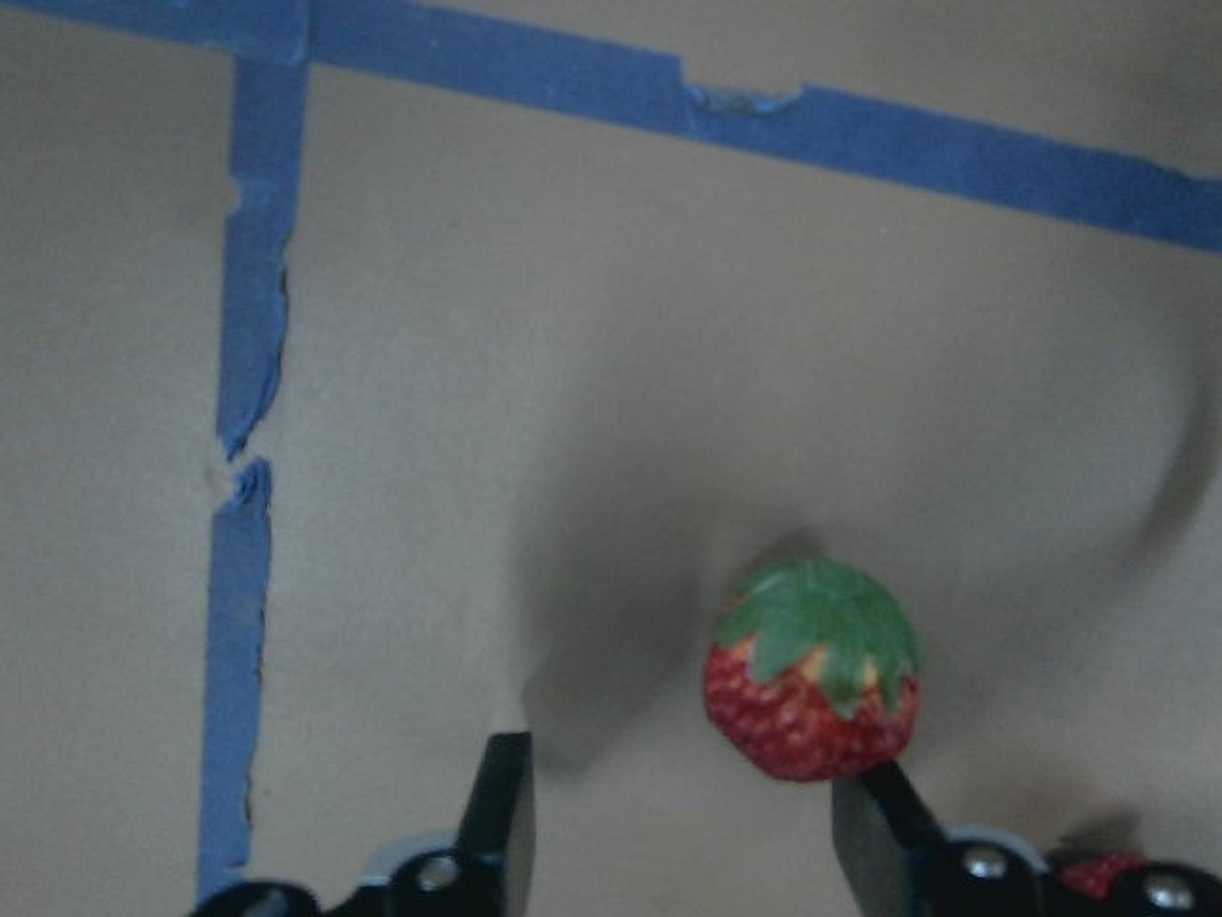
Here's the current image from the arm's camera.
[request] Before I do anything, I need to know how wide the small red strawberry at 812,686 is. Tell me briefly.
[reply] Something like 3.1 centimeters.
[request] Estimate the distance between the camera and the small red strawberry at 812,686. Tell me briefly.
[reply] I'd say 12.4 centimeters.
